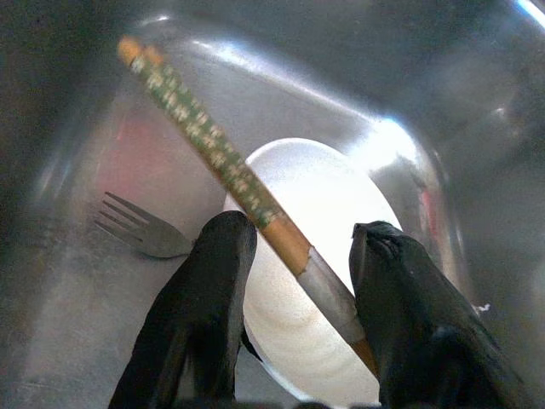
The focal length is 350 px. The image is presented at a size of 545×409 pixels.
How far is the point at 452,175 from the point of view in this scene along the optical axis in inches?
12.56

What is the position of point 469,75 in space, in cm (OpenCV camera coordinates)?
(15.5, -10.5, 27.2)

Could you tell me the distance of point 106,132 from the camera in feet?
0.650

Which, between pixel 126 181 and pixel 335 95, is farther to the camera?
pixel 335 95

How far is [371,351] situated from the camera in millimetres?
82

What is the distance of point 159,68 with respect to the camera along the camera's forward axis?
0.108 metres

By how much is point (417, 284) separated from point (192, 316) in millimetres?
44

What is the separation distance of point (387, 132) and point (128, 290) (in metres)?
0.257

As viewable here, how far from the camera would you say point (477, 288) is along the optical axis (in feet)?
0.924

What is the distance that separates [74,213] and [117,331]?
0.212 feet

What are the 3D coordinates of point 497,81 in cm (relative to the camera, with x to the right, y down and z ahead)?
(17.4, -9.8, 26.7)

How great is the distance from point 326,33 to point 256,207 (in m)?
0.208

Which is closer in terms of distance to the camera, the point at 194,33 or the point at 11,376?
the point at 11,376

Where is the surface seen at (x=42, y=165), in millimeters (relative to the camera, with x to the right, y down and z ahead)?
(-118, -20, 171)

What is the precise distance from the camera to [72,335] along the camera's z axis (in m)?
0.163

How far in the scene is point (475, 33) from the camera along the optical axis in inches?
9.82

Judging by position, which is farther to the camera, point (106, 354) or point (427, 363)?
point (106, 354)

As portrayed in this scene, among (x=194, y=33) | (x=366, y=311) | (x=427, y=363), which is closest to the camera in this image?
(x=427, y=363)

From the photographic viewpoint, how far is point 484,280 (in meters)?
0.280

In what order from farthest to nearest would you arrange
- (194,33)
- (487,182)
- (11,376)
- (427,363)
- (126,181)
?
(487,182) → (194,33) → (126,181) → (11,376) → (427,363)

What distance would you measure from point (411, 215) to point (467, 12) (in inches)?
6.44

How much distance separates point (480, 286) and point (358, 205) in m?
0.125

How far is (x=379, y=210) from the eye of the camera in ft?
0.872
